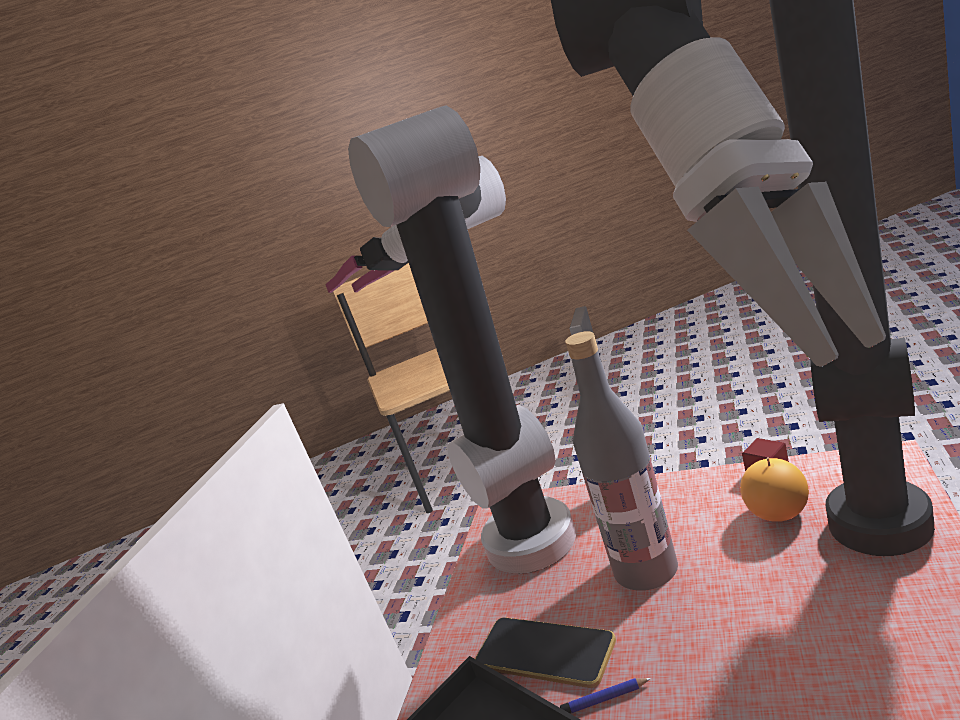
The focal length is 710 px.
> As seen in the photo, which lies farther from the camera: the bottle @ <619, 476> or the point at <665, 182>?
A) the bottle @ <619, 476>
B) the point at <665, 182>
B
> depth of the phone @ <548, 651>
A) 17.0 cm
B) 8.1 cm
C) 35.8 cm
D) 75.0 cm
D
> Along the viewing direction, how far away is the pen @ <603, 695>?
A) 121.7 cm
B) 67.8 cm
B
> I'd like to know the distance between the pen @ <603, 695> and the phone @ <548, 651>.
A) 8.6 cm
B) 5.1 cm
A
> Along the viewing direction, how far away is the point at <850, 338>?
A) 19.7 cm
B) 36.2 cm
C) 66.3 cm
C
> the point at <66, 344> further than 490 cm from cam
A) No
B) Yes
A
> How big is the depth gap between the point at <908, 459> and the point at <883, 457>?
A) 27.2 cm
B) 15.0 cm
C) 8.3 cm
B
